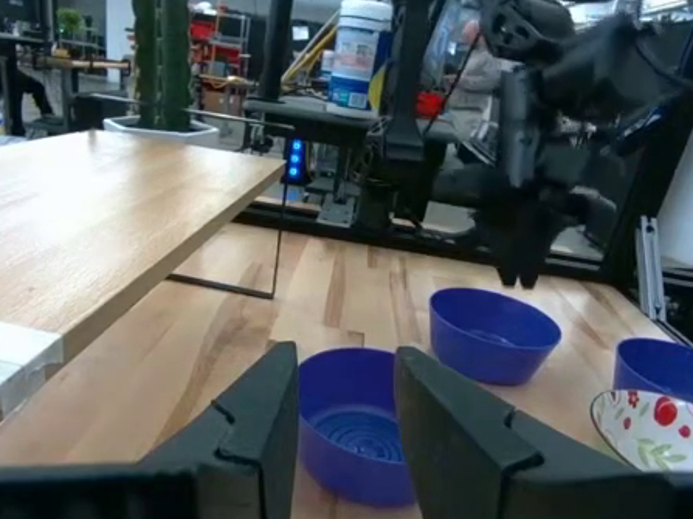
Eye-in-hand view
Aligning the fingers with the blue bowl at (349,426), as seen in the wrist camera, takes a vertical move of six inches down.
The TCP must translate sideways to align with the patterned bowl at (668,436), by nine inches to the right.
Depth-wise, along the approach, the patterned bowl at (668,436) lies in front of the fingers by seven inches.
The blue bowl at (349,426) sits fourteen inches from the camera.
